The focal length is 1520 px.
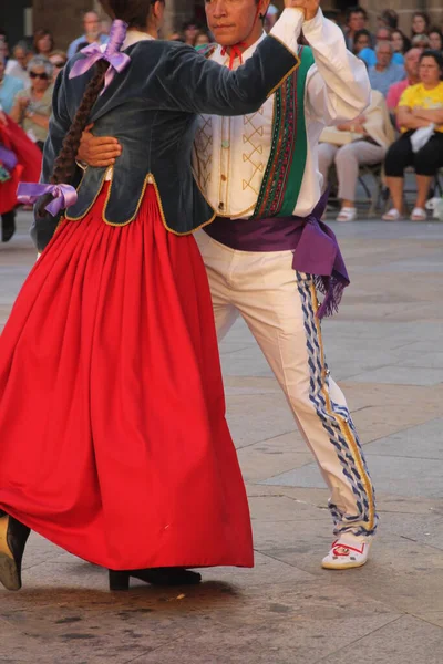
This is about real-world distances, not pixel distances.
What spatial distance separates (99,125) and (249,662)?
151 cm

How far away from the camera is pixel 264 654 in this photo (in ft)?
11.7

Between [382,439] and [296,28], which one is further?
[382,439]

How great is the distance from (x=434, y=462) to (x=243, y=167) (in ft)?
5.55

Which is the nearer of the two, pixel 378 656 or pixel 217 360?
pixel 378 656

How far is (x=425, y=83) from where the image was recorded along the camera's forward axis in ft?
48.0

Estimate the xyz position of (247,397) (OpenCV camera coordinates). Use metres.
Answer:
(0.11, 0.29, 6.64)

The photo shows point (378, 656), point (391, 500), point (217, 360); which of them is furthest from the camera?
point (391, 500)

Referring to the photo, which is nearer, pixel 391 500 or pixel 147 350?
pixel 147 350

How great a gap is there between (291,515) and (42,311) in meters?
1.17

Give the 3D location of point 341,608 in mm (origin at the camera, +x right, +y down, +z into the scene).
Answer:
(309, 709, 3912)

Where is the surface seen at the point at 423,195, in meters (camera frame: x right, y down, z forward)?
(2.02, -1.37, 15.23)

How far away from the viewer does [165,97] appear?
13.2ft

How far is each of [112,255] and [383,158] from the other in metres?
11.5

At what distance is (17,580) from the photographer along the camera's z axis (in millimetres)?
3992

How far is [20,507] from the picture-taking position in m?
3.99

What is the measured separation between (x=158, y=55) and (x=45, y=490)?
3.87 ft

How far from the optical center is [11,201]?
41.9 feet

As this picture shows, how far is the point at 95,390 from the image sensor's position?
3.93 meters

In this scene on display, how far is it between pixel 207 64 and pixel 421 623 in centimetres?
152

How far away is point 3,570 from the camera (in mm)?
4000

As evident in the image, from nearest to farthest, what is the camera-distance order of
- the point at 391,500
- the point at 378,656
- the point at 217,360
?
the point at 378,656 < the point at 217,360 < the point at 391,500

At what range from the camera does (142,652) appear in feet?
11.7
